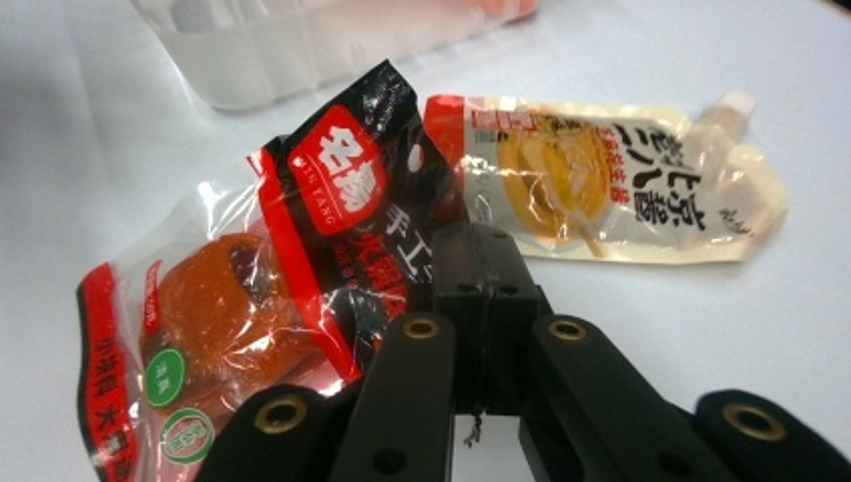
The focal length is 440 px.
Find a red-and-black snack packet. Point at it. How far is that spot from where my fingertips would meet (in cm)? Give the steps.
Where the fingertips would meet: pixel (459, 265), depth ≈ 11.2 cm
Red-and-black snack packet: pixel (358, 193), depth ≈ 13.3 cm
Ahead = object depth - fingertip depth = 13.3 - 11.2 = 2.1 cm
Right of the fingertips ≈ -2.9 cm
Down from the fingertips ≈ -2.1 cm
Distance = sqrt(ahead^2 + right^2 + down^2) = sqrt(2.1^2 + (-2.9)^2 + (-2.1)^2) = 4.2 cm
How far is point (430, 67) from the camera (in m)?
0.25
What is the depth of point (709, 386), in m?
0.16
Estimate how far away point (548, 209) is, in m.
0.18
